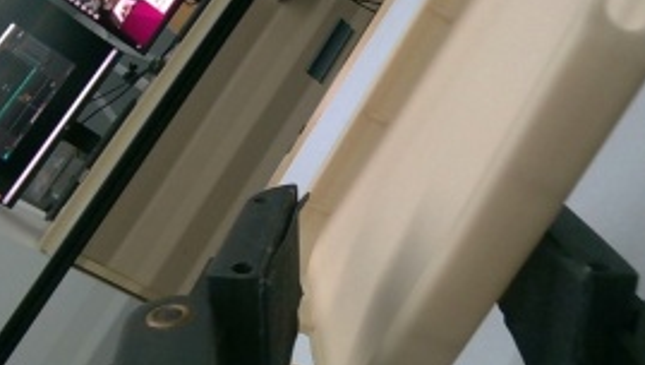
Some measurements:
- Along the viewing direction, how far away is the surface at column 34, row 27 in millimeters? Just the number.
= 1674
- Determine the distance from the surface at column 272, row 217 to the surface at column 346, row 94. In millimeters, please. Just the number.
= 390
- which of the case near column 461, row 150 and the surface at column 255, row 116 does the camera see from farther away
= surface at column 255, row 116
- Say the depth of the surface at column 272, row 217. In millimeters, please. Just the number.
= 93
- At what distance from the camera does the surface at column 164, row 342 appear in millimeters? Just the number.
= 64
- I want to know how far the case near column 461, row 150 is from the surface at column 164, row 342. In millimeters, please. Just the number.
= 69
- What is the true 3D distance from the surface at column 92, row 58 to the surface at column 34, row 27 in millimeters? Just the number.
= 181
